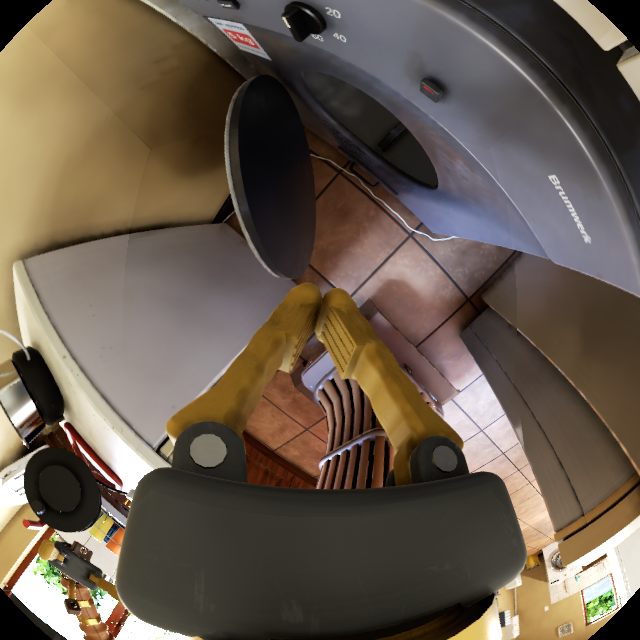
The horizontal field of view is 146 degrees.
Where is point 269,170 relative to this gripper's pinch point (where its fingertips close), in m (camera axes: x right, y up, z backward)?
(-0.075, 0.217, -0.191)

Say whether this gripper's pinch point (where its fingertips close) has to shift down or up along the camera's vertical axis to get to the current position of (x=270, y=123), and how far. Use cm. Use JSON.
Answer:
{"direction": "up", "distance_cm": 30.7}

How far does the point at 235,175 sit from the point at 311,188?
365 mm

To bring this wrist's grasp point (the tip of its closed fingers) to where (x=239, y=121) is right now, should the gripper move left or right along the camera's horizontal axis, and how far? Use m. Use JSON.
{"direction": "left", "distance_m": 0.097}

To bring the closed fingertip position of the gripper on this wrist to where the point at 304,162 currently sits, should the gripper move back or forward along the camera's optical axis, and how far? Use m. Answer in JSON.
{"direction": "forward", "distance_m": 0.370}

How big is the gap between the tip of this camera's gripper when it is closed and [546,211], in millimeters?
212

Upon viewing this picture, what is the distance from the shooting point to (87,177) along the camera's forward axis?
0.274 m

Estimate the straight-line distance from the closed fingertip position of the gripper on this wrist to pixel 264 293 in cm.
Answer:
61.9

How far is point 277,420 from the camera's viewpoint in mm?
1274

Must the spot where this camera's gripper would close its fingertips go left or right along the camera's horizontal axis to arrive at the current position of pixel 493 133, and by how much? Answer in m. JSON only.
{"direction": "right", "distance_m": 0.132}

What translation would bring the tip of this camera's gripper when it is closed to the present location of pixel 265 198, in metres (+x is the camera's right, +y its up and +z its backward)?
(-0.076, 0.165, -0.185)

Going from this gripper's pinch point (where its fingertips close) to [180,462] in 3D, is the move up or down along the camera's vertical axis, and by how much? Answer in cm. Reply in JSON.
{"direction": "down", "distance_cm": 3.9}

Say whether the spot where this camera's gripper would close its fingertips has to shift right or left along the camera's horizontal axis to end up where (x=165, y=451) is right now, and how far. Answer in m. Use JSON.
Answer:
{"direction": "left", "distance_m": 0.203}

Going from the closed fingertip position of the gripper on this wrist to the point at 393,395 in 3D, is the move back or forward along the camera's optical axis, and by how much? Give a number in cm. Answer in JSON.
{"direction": "back", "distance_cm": 5.2}

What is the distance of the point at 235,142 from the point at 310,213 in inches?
13.52

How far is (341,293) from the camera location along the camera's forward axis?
12.0cm

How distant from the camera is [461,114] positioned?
130mm

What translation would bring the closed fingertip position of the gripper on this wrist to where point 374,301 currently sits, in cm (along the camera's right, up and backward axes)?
(20.6, 6.3, -79.6)

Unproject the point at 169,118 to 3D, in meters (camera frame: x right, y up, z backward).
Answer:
(-0.316, 0.423, -0.339)

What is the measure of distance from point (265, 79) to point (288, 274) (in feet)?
1.152
